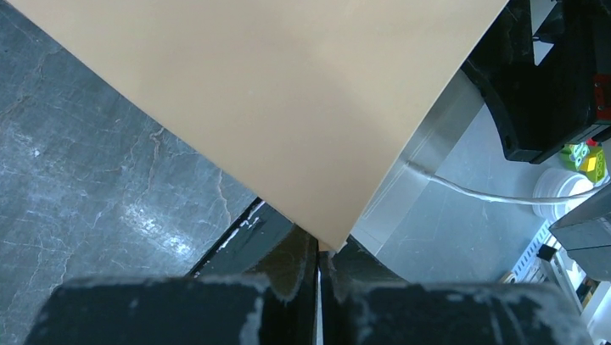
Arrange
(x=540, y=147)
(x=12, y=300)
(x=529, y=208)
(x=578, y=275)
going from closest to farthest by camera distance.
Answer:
(x=540, y=147) → (x=12, y=300) → (x=529, y=208) → (x=578, y=275)

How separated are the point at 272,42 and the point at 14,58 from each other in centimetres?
25.2

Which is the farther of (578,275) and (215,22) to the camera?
(578,275)

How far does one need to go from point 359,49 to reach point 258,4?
3.1cm

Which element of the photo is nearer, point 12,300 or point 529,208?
point 12,300

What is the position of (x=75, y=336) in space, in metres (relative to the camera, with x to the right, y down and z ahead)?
(-0.019, 0.014, 0.032)

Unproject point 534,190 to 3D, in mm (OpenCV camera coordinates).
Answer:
(402, 31, 621)

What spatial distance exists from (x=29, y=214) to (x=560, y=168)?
761 mm

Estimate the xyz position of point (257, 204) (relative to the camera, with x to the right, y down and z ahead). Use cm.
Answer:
(-4.8, 3.2, 37.6)

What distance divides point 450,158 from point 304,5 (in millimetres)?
447

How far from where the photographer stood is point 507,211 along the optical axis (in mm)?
596

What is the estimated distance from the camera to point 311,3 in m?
0.099

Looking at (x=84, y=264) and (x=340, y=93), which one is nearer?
(x=340, y=93)

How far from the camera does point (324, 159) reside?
0.103m

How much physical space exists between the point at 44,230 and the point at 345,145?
29.1cm

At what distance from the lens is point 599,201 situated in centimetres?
11.9

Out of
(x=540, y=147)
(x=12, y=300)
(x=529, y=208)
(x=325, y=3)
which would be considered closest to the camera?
(x=325, y=3)

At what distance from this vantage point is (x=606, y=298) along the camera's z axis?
2.510 ft

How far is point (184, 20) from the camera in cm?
10.5

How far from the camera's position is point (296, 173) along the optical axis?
10.5 centimetres

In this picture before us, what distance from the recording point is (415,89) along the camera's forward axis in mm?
98

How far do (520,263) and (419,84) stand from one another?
0.686 metres

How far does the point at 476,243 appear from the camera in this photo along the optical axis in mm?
573
